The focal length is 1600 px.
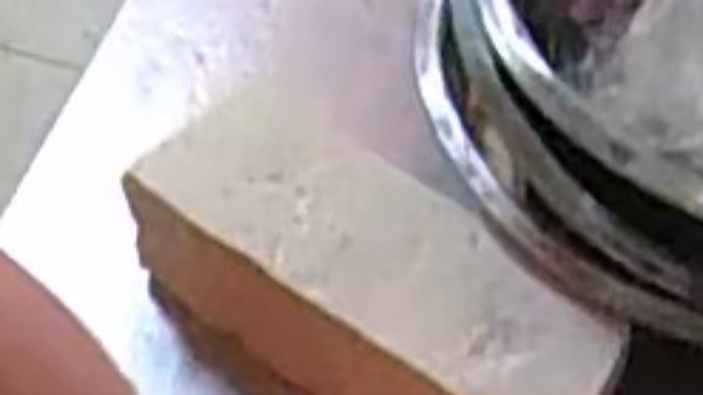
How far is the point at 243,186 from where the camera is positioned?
1.486 feet

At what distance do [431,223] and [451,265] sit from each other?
1.5 centimetres

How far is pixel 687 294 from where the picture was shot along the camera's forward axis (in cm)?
41.3

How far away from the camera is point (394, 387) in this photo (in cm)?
42.5

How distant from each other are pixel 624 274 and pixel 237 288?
0.108m

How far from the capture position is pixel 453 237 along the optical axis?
449 millimetres

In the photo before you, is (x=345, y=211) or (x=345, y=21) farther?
(x=345, y=21)

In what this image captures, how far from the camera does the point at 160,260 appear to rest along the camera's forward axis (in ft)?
1.550

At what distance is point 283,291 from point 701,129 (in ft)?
0.400

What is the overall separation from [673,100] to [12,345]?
0.181m

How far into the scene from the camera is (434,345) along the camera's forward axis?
0.427m

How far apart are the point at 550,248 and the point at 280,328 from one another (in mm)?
78

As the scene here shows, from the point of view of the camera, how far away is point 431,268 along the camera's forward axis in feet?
1.457

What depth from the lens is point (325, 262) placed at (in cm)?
44.1

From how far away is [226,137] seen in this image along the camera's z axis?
46.5cm

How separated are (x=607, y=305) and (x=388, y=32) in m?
0.167

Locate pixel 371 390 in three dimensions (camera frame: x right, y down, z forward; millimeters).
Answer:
(5, 52, 431)

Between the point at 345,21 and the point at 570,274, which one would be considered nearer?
the point at 570,274

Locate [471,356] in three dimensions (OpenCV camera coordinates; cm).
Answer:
(3.2, 4.3, 42.6)

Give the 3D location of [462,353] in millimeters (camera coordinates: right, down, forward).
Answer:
(30, 42, 427)
